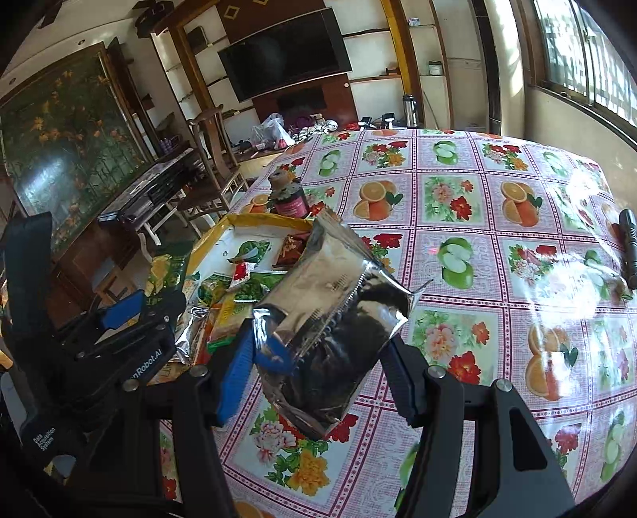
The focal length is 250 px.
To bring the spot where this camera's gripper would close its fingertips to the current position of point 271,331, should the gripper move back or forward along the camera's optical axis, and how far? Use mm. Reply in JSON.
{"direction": "back", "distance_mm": 25}

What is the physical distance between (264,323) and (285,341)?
1.3cm

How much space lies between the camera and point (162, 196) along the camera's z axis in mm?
1392

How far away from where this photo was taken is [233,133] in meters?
2.534

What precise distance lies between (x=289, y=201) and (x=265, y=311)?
0.306 m

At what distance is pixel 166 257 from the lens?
0.664ft

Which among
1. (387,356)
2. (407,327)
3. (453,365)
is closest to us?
(387,356)

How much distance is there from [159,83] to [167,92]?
21.7cm

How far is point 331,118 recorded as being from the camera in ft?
7.033

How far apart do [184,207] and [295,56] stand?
1649 mm

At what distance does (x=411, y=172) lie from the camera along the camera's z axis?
381 mm

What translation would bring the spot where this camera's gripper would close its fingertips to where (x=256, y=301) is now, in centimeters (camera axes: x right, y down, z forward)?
(-6.6, 0.6, 13.4)

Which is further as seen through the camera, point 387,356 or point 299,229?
point 299,229

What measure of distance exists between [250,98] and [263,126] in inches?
15.84

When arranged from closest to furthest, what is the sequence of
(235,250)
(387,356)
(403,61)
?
(387,356) → (235,250) → (403,61)

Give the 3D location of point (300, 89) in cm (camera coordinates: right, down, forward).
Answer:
(-14.8, -169.1, 196.4)

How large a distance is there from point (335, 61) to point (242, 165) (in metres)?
1.384

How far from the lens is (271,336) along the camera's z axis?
103mm

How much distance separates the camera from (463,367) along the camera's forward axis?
0.605 ft

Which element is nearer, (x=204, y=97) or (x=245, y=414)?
(x=245, y=414)

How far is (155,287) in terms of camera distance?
7.44 inches

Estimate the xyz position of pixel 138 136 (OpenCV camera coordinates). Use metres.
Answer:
(-2.305, -1.648, 2.241)

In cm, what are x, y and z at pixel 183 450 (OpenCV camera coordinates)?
(-3.4, 4.8, 4.2)

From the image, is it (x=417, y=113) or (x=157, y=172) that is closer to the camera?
(x=157, y=172)

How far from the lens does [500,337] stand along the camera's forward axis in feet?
0.615

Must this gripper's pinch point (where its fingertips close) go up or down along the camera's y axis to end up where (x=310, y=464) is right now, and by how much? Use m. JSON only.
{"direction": "down", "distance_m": 0.139}

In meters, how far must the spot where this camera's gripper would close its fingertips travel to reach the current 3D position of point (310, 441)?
0.132
